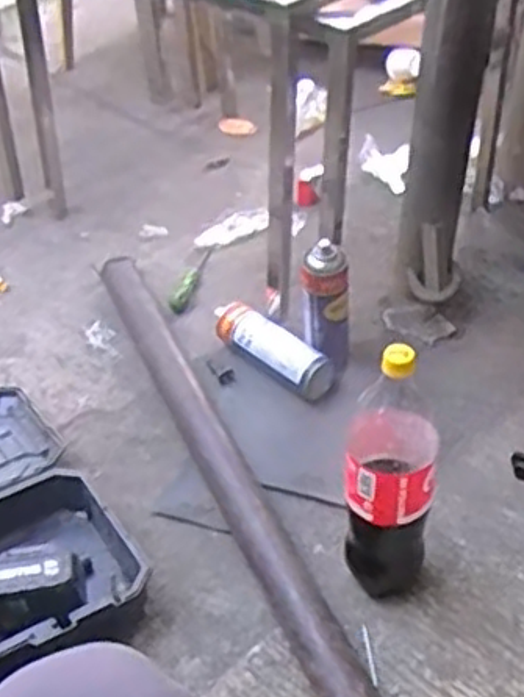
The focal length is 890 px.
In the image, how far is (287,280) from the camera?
137.2 cm

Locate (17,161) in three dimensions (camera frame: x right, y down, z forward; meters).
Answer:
(-0.463, -0.353, 1.762)

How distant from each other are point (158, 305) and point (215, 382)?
0.576 feet

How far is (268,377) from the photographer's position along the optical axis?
132.0 centimetres

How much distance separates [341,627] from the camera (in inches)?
38.62

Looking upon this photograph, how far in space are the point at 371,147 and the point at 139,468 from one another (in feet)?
2.935

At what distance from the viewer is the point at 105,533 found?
1.098 meters

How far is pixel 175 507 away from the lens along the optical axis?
113.6cm

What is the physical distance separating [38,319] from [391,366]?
810 millimetres

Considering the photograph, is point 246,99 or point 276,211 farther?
point 246,99

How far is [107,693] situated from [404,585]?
2.114 feet

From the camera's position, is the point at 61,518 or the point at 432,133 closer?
the point at 61,518

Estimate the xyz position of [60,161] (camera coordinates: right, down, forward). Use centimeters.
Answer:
(-38.5, -35.4, 176.6)

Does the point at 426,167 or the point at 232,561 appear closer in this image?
the point at 232,561

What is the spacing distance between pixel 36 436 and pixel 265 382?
334mm

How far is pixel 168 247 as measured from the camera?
1606 mm

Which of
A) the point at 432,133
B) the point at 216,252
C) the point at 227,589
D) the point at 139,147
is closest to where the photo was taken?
the point at 227,589

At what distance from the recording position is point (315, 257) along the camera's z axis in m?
1.217

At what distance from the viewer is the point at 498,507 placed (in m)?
1.122

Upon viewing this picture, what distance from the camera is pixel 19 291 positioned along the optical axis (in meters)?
1.527

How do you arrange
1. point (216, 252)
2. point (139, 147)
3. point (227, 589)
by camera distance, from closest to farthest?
1. point (227, 589)
2. point (216, 252)
3. point (139, 147)

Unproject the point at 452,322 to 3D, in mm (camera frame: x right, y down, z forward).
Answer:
(296, -39, 1384)

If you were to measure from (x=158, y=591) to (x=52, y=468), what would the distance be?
21.2cm
